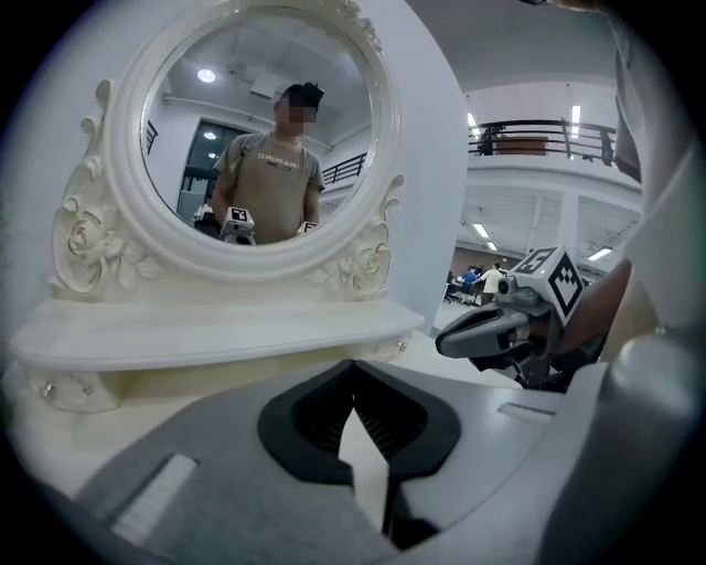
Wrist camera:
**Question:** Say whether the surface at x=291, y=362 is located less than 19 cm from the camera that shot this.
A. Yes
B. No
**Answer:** B

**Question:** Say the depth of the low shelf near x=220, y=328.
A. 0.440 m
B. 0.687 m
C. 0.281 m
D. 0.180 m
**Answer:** D

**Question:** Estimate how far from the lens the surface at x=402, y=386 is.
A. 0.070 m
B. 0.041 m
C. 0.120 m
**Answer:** A

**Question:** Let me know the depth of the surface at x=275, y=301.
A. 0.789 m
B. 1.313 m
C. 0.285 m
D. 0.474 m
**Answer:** C

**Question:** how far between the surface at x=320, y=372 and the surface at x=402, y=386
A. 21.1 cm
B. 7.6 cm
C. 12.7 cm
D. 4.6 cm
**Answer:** D

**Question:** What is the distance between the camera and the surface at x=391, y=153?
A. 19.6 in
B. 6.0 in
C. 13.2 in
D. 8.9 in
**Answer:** C

